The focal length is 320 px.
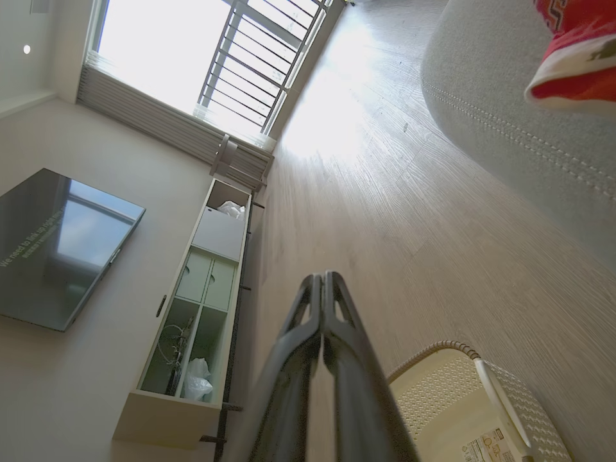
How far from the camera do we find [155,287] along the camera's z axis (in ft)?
6.433

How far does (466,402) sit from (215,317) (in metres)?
1.410

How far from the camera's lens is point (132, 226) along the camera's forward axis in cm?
214.4

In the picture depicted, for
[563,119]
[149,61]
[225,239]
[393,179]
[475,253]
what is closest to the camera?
[563,119]

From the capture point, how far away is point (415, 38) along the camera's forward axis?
1.257m

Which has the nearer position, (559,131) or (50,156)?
(559,131)

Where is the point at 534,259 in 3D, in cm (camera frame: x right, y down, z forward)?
(38.3, 4.9, 52.2)

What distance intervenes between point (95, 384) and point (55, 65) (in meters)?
2.944

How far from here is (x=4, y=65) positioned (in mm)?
2455

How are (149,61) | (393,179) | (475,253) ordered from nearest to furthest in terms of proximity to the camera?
(475,253) → (393,179) → (149,61)

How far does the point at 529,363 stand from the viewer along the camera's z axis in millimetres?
468

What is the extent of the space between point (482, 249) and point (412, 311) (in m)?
0.214

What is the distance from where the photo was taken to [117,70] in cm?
298.5

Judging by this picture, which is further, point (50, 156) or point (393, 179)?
point (50, 156)

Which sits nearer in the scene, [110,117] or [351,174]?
[351,174]

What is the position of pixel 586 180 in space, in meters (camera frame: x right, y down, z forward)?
(0.164, -0.030, 0.179)

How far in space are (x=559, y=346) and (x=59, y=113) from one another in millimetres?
3699

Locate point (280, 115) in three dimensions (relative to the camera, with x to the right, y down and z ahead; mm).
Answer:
(-289, -1193, 3313)

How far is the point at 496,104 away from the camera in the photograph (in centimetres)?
25.2

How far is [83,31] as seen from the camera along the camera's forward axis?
2.731 m

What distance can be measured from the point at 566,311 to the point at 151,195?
8.887ft

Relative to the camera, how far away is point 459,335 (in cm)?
59.7

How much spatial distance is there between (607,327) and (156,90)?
357.4 centimetres
